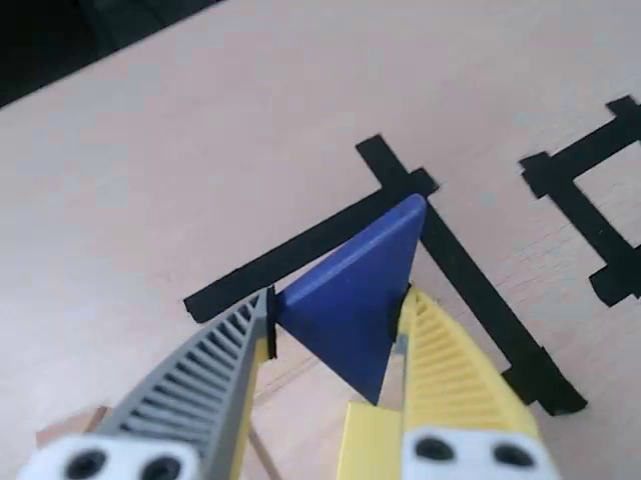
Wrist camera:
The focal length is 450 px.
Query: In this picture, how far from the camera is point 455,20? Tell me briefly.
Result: Roughly 12.5 inches from the viewpoint.
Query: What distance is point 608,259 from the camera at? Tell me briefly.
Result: Estimated at 10.0 inches.
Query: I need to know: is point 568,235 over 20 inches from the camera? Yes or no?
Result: no
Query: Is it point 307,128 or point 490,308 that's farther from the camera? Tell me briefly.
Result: Point 307,128 is deeper.
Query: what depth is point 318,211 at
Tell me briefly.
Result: I'd say 10.8 inches.
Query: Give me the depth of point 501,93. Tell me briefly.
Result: It's roughly 11.6 inches from the lens.
